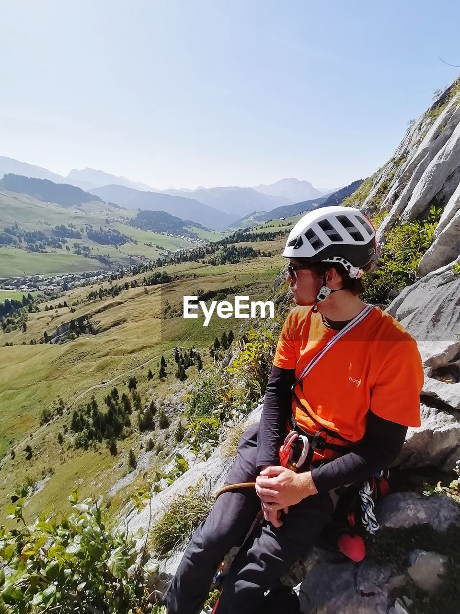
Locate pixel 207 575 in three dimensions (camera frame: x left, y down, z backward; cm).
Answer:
(23, 271, -319)

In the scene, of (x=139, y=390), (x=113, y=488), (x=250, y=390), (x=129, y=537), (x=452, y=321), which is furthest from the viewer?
(x=139, y=390)

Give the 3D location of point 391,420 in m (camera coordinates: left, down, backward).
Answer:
(-1.43, 1.00, -2.79)

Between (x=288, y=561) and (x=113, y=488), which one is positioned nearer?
(x=288, y=561)

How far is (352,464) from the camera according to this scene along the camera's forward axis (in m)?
2.93

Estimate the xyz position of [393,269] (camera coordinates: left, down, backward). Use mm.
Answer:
(-4095, -929, -7895)

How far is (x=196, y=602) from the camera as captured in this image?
3221 millimetres

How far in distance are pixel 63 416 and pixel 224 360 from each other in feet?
266

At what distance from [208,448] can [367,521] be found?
402 centimetres

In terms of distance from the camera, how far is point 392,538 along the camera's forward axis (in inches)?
127

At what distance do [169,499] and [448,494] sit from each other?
13.2 feet

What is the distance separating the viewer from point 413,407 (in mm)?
2750

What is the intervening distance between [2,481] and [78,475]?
23339mm

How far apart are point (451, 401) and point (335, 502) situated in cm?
198

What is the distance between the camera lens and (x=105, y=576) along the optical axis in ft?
11.5

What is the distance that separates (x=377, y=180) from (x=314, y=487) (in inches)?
1260

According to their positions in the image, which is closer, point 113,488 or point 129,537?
point 129,537

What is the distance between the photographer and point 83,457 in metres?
58.9

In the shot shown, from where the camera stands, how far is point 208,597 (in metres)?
3.71

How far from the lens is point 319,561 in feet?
11.2

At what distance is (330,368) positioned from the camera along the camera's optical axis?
3.34m

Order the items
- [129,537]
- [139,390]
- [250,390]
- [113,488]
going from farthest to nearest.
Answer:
1. [139,390]
2. [113,488]
3. [250,390]
4. [129,537]
